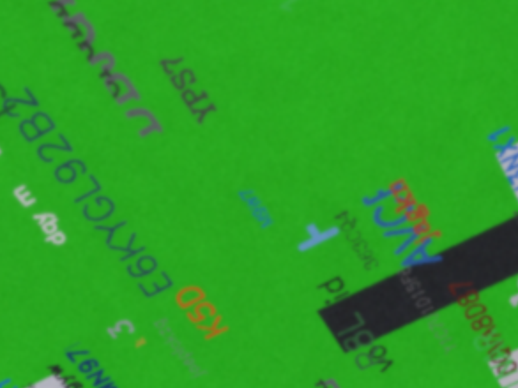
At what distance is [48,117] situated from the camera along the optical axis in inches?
4.11

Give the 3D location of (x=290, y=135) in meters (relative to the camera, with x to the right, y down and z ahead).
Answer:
(0.004, -0.007, 0.108)

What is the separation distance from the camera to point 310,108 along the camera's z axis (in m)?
0.106

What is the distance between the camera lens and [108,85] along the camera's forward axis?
0.103m

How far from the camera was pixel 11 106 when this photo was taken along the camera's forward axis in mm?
103

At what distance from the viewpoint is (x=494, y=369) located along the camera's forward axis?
5.01 inches

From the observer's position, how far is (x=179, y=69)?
0.103 m

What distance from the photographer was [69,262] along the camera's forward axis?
11.4 centimetres

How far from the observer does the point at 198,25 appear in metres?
0.101

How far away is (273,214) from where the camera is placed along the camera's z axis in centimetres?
11.3
